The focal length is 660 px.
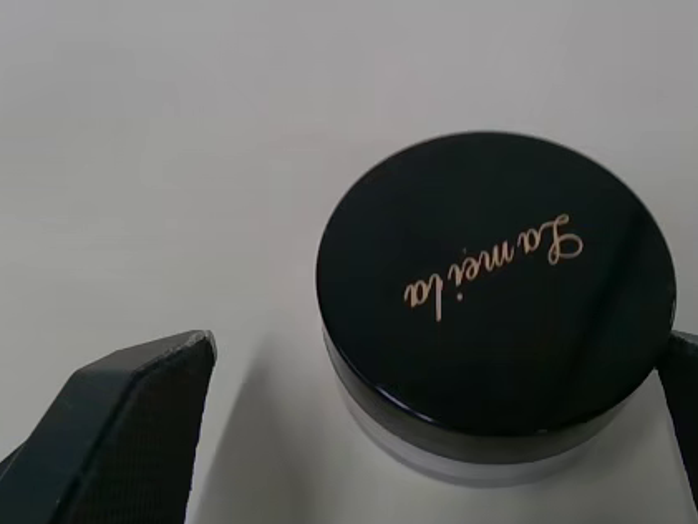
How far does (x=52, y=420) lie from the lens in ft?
0.21

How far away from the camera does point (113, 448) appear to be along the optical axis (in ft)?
0.21

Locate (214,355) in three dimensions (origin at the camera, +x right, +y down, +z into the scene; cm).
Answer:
(-1.9, 1.3, 9.3)

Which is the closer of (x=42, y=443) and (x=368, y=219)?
(x=42, y=443)

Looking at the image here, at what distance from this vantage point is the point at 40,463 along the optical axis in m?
0.06

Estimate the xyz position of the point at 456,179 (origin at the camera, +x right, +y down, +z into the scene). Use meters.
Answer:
(0.015, -0.012, 0.094)

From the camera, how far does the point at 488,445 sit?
0.08m

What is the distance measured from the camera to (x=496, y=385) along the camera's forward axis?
81 mm

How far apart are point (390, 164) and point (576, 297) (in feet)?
0.11

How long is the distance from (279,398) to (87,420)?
0.05 meters

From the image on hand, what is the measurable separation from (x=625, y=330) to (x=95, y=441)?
6.6 cm

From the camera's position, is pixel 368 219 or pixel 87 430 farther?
pixel 368 219

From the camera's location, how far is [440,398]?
79mm

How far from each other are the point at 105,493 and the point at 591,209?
0.228 ft

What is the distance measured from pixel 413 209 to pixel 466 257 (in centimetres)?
1.1

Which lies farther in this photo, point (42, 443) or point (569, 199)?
point (569, 199)

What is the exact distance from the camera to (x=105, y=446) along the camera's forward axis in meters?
0.06

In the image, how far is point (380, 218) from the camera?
92mm

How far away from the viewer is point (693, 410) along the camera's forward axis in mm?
79

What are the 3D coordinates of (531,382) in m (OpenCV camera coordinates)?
(0.023, 0.015, 0.082)

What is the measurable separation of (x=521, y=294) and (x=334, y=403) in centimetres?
4.0
